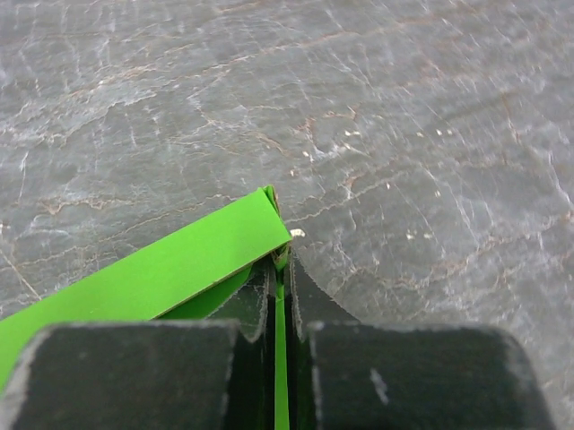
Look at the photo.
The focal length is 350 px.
[request] Estimate the real-world distance between the point at <17, 295> and the point at <264, 221>. Measure in centimeters. A rough figure will do.
[reply] 15
[request] Please compare the point at <521, 107> and the point at <264, 221> and say which is nearer to the camera.
[reply] point at <264, 221>
[request] Does the point at <17, 295> fall at a range of less than 14 cm from the camera? Reply YES or NO.
[reply] NO
[request] Would you say the point at <308, 69> sits under 10 cm away from the camera? Reply YES or NO.
[reply] NO
[request] Is the gap between the camera and the point at <195, 45> smaller than 10 cm? Reply YES or NO.
[reply] NO
[request] Tell me: the point at <247, 27> or the point at <31, 126>, which is nearer the camera?
[reply] point at <31, 126>
[request] If you stretched a string from the point at <195, 45> straight to the point at <247, 27>, how long would it be (centimeters)? A rough figure will do.
[reply] 4
